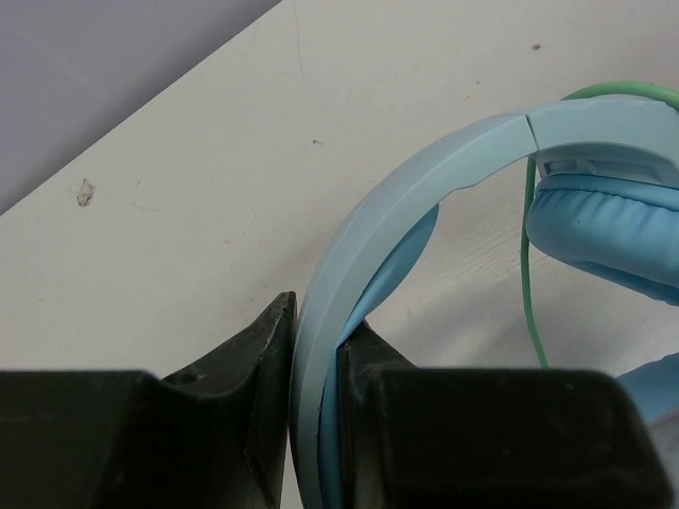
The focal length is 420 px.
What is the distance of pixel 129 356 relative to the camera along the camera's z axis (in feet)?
1.29

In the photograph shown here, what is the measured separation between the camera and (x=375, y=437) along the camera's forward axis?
3.2 centimetres

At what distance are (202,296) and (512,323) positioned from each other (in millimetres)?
267

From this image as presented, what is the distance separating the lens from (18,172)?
462 mm

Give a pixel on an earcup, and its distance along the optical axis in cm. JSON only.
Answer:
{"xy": [605, 223], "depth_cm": 11.7}

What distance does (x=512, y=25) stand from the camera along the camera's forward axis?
1.188 feet

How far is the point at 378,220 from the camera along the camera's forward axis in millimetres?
98

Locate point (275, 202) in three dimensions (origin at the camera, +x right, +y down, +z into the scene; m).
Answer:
(-0.052, -0.052, 0.387)

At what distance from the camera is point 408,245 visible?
0.10m

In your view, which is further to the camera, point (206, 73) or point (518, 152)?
point (206, 73)

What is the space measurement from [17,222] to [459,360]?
19.57 inches

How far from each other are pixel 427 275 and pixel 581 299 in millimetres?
113

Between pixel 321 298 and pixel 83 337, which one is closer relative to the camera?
pixel 321 298

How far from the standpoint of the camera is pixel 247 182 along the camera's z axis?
0.40 metres

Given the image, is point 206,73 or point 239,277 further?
point 206,73

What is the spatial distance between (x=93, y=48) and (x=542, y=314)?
464 millimetres

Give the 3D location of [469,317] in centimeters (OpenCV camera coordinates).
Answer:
(10.6, 4.6, 32.0)

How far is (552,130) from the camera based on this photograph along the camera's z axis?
0.10m
